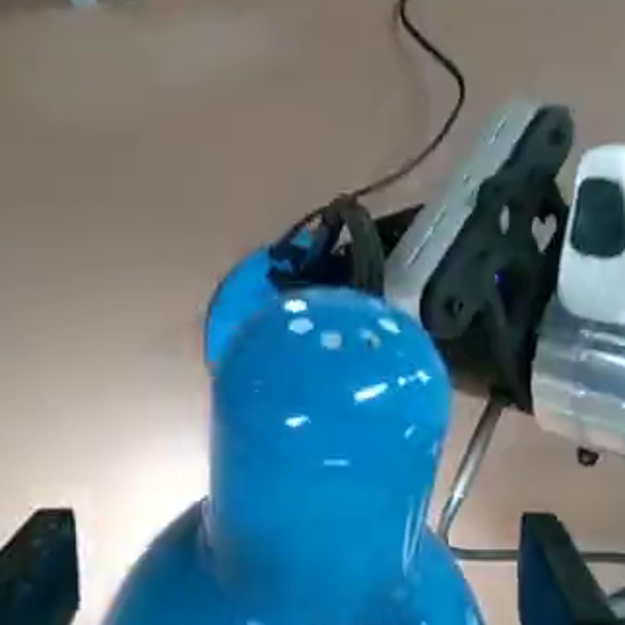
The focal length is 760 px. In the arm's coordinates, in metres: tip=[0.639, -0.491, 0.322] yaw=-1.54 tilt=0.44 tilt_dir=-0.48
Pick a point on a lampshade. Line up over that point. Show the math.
Lampshade: at (309, 579)
Spot straight below the gripper: (303, 522)
Offset right in the picture ≈ -0.003 m
Offset up in the picture ≈ -0.007 m
Picture right, in the arm's axes = (cos(yaw), sin(yaw)) = (cos(-1.54), sin(-1.54)) = (0.031, -1.000)
Picture up, in the arm's axes = (-sin(yaw), cos(yaw)) = (1.000, 0.031)
Move = offset right × picture right + offset up × picture up = -0.003 × (0.031, -1.000) + (-0.007) × (1.000, 0.031) = (-0.007, 0.003) m
Goal = tip + move = (0.639, -0.491) + (-0.007, 0.003) = (0.632, -0.488) m
Distance to move = √((-0.007)² + 0.003²) = 0.008 m
Lined up before the move (within 0.02 m)? 0.008 < 0.02, so yes
